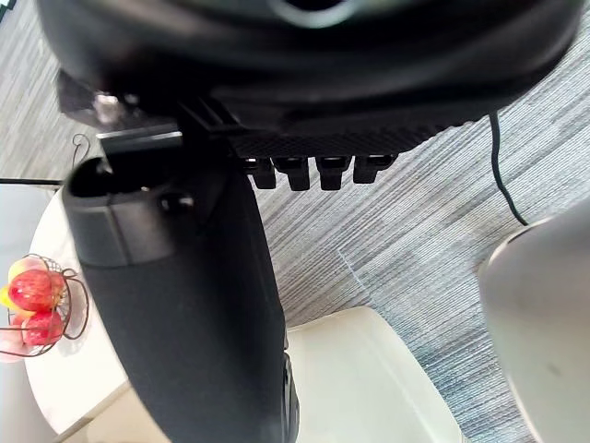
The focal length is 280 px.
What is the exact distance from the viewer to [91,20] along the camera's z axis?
3.9 centimetres

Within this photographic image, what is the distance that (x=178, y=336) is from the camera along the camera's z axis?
0.051m

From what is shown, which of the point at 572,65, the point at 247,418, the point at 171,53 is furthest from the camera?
the point at 572,65

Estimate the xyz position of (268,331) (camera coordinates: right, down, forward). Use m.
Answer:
(-0.008, 0.025, 0.066)

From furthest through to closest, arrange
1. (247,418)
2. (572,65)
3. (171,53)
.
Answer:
1. (572,65)
2. (247,418)
3. (171,53)

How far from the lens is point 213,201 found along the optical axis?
53 mm

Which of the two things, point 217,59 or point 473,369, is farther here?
point 473,369

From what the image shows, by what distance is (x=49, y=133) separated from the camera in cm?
109.5

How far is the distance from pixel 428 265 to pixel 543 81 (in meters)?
0.380

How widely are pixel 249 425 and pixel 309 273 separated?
568mm

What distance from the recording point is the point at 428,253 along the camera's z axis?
20.66 inches

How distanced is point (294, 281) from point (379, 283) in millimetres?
193

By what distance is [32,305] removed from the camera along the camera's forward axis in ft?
1.775

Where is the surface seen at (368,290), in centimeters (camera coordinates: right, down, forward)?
(13.6, 13.1, 56.4)

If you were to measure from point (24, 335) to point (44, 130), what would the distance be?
0.980 metres

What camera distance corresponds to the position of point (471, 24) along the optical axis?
0.131ft

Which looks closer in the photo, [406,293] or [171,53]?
[171,53]

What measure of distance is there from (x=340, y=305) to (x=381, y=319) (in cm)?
9.2

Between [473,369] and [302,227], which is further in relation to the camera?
[302,227]

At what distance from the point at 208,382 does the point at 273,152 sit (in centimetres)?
5.6

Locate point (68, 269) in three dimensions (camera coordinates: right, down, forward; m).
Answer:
(-0.483, 0.089, 0.570)

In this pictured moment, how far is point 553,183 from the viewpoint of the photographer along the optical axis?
454 millimetres

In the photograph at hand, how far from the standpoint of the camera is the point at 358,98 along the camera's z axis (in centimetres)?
4.7
